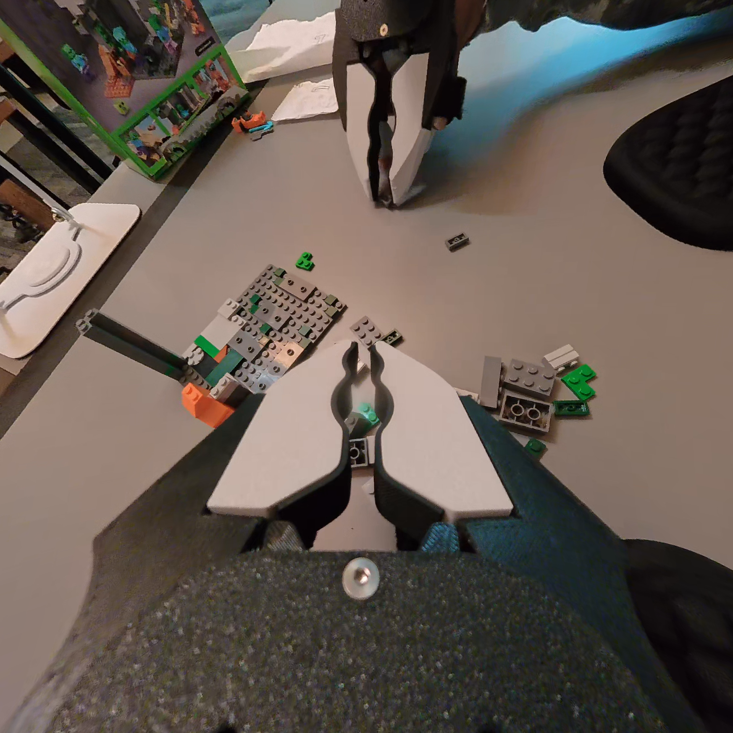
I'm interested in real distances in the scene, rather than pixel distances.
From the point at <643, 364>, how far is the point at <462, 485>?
6.7 inches.
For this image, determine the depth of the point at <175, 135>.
15.9 inches.
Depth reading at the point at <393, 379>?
4.0 inches.
